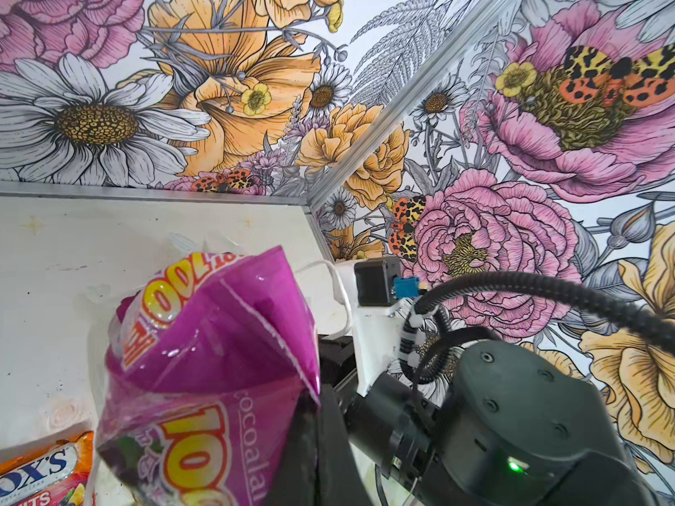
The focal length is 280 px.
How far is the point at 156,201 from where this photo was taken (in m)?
0.56

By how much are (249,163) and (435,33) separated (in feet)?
1.54

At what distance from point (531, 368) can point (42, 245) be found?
608 millimetres

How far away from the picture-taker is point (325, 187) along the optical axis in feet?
2.88

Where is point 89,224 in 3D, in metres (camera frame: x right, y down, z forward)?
(-0.426, -0.045, 0.456)

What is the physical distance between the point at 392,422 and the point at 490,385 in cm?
8.2

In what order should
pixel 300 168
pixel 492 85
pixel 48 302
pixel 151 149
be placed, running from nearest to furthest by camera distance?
pixel 48 302 < pixel 151 149 < pixel 492 85 < pixel 300 168

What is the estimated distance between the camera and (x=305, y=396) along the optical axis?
8.6 centimetres

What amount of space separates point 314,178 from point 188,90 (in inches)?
17.32

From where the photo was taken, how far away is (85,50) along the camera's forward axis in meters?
0.33

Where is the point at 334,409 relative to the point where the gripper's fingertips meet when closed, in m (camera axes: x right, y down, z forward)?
(0.006, -0.006, -0.013)

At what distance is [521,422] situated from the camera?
14.4 centimetres

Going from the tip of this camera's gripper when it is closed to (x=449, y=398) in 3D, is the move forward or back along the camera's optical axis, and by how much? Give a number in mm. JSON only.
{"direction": "forward", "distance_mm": 69}

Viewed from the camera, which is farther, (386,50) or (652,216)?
(386,50)

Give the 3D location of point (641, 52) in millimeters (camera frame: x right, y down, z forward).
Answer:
(458, -285, 454)

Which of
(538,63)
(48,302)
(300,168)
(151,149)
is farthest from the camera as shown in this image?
(300,168)

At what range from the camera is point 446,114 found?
0.65m

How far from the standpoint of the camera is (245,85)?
0.48 m

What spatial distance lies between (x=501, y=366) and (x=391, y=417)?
87mm

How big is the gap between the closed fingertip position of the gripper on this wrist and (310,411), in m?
0.01

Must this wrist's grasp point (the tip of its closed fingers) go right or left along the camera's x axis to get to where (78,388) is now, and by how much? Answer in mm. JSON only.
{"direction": "left", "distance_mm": 341}

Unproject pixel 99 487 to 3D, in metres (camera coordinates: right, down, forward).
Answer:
(-0.289, 0.266, 0.334)

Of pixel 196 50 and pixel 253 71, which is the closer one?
pixel 196 50

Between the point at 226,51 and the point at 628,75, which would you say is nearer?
the point at 226,51

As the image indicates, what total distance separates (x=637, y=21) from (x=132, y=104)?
78.2 centimetres

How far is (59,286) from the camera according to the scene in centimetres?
39.4

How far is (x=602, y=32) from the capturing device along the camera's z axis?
0.48 meters
